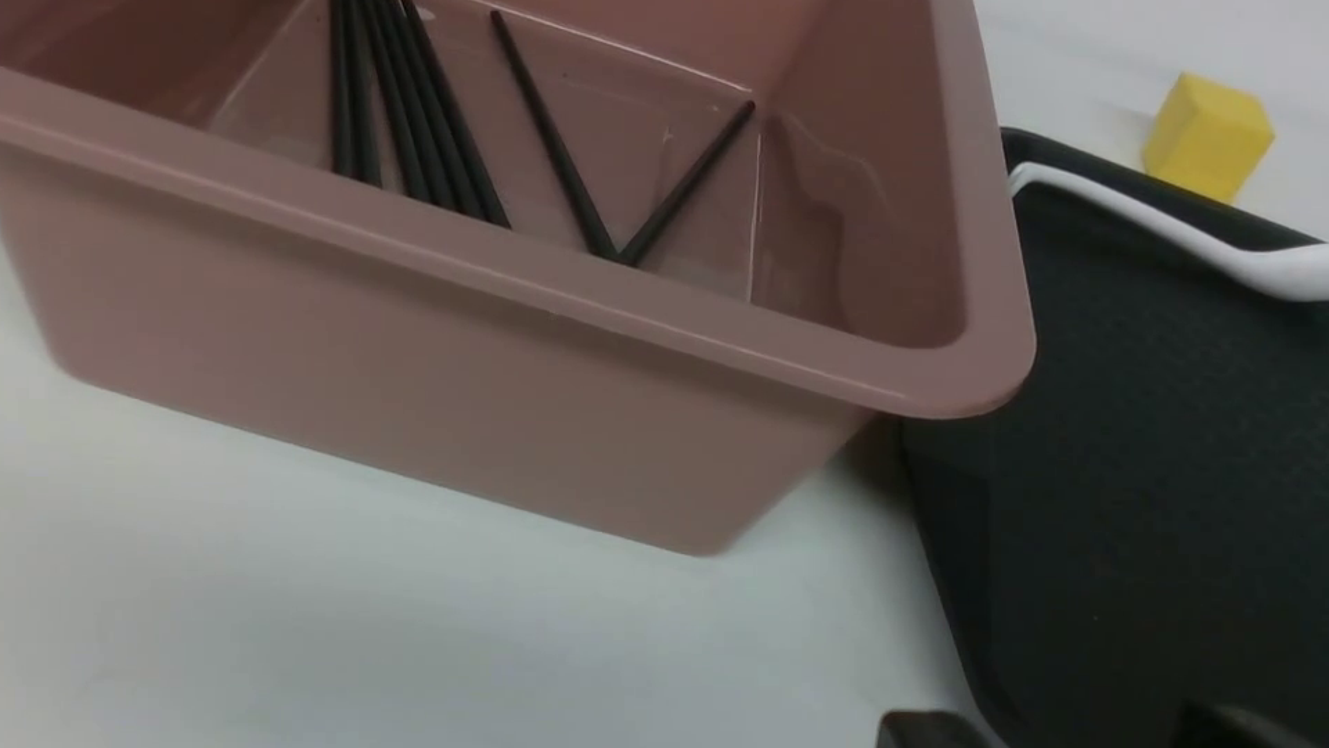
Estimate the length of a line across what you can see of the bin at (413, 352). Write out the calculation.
True size: about 18.7 cm
Edges: (14, 266), (1022, 266)
Size in pixels = 1022 - 14 = 1008 px
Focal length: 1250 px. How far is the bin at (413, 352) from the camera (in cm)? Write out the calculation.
Distance = focal length * true size / size in pixels = 1250 * 18.7 / 1008 = 23.2 cm
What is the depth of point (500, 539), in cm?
26.3
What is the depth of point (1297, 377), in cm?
39.2
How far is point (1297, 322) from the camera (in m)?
0.417
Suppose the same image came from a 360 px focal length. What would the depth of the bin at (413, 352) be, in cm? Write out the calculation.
Distance = focal length * true size / size in pixels = 360 * 18.7 / 1008 = 6.7 cm
